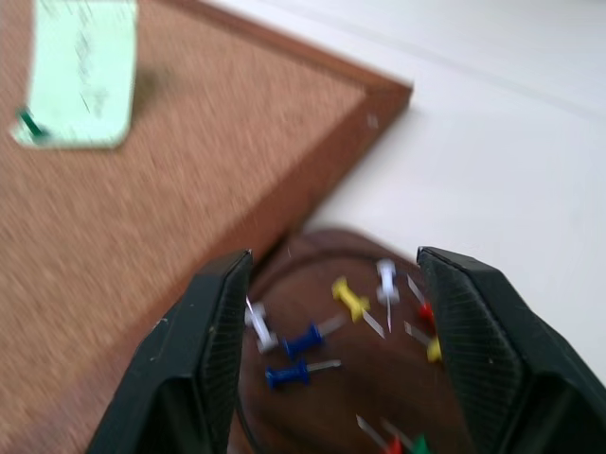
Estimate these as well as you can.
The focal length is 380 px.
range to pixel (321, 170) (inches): 7
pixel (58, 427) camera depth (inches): 4
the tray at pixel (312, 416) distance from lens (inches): 5
